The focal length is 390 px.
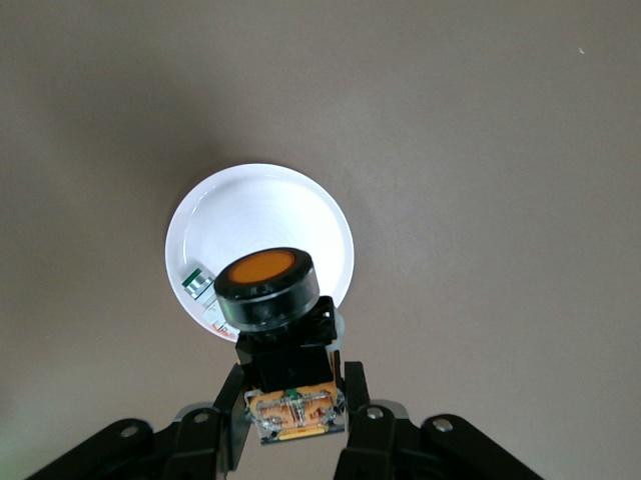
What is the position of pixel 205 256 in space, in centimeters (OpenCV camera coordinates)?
(-11.8, 1.5, 39.1)

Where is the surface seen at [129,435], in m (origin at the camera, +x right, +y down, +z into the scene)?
(-0.053, 0.054, 0.106)

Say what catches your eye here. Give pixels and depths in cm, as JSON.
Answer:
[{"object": "switch", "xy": [264, 290], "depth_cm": 12.3}, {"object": "plate", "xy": [290, 205], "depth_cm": 38.6}]

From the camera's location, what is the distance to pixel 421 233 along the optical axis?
15.75 inches

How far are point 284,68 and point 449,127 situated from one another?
0.168 metres

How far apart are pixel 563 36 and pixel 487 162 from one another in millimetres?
135

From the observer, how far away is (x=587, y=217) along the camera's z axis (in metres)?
0.405

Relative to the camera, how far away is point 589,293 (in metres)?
0.423

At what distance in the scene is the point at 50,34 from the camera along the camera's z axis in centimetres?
34.5

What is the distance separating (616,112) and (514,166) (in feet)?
0.371

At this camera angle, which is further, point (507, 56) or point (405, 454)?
point (507, 56)

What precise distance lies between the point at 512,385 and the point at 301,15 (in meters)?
0.450

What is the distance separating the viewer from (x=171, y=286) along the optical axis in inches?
15.66

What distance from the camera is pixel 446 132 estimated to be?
380 mm

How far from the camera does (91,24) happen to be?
345 mm

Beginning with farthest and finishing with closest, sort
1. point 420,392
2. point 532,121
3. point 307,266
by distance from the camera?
point 420,392 → point 532,121 → point 307,266

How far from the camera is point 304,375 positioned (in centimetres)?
13.4

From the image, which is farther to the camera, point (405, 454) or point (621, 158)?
point (621, 158)
